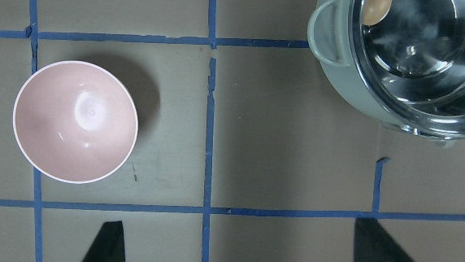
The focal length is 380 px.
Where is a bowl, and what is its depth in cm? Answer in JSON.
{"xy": [76, 117], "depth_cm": 50.8}
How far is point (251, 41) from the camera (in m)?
0.50
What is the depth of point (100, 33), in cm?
49.8
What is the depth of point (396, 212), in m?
0.53
